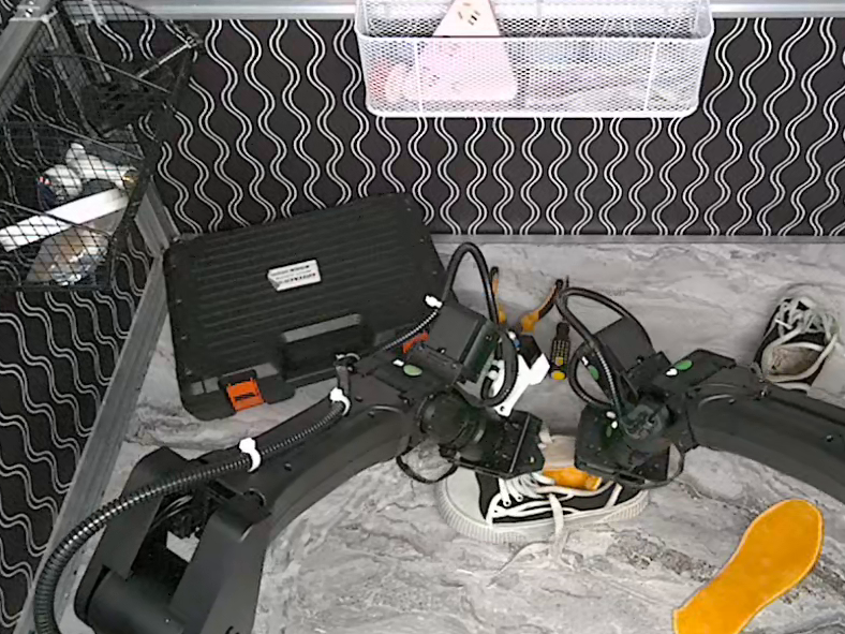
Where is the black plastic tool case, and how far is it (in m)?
(254, 310), 1.057 m
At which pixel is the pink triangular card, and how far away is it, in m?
(448, 72), 0.896 m
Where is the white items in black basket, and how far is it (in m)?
(67, 244), 0.839 m
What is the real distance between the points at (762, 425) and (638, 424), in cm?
13.2
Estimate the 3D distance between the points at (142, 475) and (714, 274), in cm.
90.3
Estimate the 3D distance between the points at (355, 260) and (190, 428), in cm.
30.9
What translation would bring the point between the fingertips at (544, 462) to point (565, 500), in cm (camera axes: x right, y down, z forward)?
2.4, 4.2, 0.4
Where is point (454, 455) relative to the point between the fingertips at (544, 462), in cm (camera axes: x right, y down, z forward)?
-9.2, -2.5, -10.5
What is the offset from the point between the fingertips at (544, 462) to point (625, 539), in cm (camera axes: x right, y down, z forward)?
9.8, 9.9, 5.9
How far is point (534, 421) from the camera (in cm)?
78.5
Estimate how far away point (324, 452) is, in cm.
55.4
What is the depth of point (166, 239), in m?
1.240
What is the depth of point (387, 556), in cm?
91.9
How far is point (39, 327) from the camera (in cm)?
95.3
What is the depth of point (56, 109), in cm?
99.9
